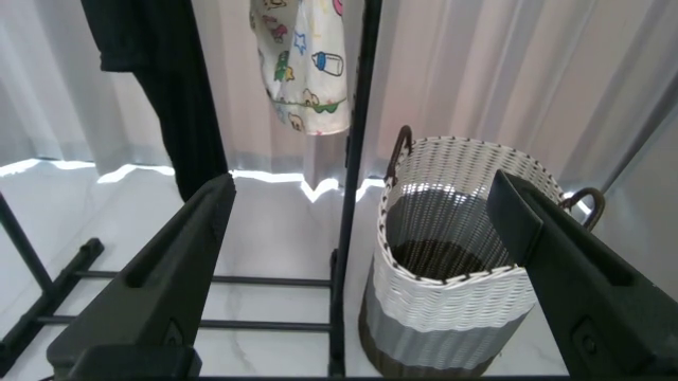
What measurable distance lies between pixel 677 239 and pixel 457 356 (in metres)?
0.89

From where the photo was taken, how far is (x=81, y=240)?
1.02 metres

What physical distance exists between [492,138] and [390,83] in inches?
19.36

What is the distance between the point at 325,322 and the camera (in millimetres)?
874

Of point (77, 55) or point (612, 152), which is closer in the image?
point (77, 55)

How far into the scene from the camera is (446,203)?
0.91m

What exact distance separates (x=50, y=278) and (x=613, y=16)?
186.0 centimetres

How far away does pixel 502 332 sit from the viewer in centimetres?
57.1

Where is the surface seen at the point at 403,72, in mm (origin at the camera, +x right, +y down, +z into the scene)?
(230, -420, 1207)

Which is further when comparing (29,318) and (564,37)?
(564,37)

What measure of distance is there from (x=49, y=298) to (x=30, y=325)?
0.07 meters

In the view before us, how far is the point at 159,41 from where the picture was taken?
0.52m

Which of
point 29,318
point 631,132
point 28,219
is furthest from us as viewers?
point 631,132

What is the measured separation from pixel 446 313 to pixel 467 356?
6.41 inches

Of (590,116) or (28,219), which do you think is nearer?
(28,219)

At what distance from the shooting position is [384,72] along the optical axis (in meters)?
1.20

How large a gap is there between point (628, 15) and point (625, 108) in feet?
1.11

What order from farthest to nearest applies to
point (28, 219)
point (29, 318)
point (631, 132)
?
point (631, 132) > point (28, 219) > point (29, 318)

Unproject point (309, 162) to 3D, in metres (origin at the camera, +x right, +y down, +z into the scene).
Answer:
(-0.111, -0.112, 1.350)

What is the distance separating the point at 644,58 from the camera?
1.21 metres

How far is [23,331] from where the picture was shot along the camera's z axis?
75.4 centimetres

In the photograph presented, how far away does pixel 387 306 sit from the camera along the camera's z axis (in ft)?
1.80

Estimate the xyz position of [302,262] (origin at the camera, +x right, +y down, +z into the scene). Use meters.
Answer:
(-0.109, 0.222, 1.050)
